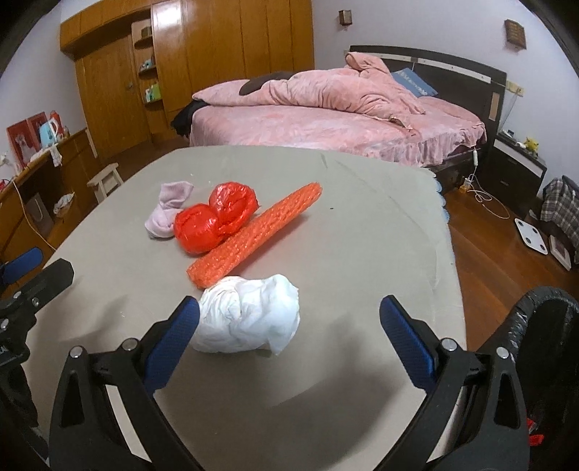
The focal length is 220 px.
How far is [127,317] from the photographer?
153mm

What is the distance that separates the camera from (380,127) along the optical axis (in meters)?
0.702

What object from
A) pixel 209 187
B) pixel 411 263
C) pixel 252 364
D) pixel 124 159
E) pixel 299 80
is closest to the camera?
pixel 252 364

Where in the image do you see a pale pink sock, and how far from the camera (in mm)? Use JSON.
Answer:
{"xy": [167, 210], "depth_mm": 219}

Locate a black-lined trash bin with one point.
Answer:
(543,344)

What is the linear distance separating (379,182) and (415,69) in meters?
2.244

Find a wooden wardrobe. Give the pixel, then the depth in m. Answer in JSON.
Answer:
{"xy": [217, 54], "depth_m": 2.030}

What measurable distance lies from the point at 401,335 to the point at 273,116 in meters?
0.903

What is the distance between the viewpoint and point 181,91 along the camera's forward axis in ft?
7.021

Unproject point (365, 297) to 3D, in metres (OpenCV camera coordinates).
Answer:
(0.059, 0.047, 0.164)

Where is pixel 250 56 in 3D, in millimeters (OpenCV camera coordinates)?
(-546, -2487, 2250)

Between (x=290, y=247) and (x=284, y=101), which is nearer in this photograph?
(x=290, y=247)

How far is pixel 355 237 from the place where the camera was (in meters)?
0.213

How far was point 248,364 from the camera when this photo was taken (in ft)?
0.428

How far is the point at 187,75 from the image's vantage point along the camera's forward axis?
203.8 centimetres

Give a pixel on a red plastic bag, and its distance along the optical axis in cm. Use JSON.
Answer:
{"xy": [214, 221], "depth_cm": 18.9}

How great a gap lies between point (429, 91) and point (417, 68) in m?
0.344

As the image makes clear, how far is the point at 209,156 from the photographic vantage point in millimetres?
399

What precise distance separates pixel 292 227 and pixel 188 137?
70.80 inches

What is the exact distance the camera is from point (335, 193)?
0.893 feet

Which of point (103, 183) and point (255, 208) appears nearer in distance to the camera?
point (255, 208)

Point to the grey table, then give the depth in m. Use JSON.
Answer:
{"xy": [362, 225], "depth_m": 0.226}

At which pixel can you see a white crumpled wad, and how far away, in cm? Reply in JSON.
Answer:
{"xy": [250, 319], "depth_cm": 11.4}
